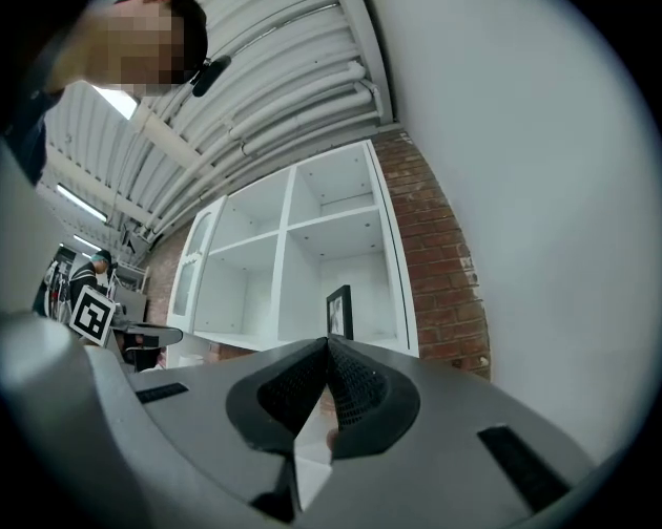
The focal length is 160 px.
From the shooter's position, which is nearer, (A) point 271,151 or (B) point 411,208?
(B) point 411,208

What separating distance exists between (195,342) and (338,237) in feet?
2.960

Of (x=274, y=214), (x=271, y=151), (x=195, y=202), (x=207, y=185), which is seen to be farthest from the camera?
(x=195, y=202)

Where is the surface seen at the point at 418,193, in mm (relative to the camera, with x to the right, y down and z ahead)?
(411, -331, 652)

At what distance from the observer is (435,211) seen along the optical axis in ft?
1.958

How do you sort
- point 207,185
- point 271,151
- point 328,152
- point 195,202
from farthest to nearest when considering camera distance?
point 195,202, point 207,185, point 271,151, point 328,152

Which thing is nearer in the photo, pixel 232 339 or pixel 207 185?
pixel 232 339

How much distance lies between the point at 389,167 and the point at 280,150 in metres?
0.817

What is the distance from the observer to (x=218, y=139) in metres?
1.111

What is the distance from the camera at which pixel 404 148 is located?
0.784 meters

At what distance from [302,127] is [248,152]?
457 millimetres

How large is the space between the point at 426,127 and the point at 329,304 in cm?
91.3

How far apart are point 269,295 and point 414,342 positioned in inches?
23.42

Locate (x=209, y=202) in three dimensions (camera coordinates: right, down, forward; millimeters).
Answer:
(-1352, -696, 1441)

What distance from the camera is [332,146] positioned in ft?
3.385

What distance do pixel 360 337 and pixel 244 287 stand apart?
23.34 inches

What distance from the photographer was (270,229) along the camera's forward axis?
0.808 m

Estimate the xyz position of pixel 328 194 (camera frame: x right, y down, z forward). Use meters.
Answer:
(-0.011, -0.314, 0.677)

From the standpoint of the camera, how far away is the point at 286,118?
2.724ft

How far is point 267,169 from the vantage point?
1191 mm

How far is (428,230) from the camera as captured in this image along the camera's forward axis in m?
0.583

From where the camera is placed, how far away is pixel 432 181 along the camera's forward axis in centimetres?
64.9

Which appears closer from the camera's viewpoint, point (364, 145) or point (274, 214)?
point (364, 145)
